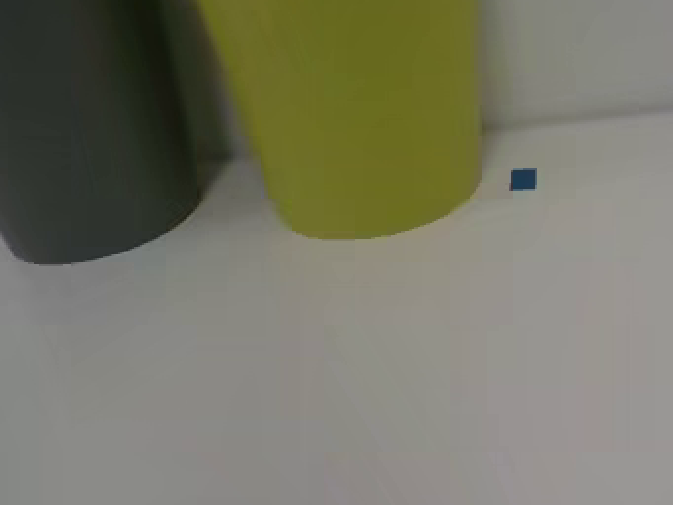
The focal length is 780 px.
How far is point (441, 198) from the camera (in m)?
0.540
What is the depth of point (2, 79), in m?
0.480
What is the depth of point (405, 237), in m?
0.531
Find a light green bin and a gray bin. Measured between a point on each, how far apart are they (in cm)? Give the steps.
Light green bin: at (348, 30), depth ~ 44.7 cm
Gray bin: at (62, 70), depth ~ 48.9 cm
Gap across the image ~ 18.6 cm
Depth gap = 48.9 - 44.7 = 4.2 cm
Distance = sqrt(gap across the image**2 + depth gap**2) = sqrt(18.6**2 + 4.2**2) = 19.1 cm
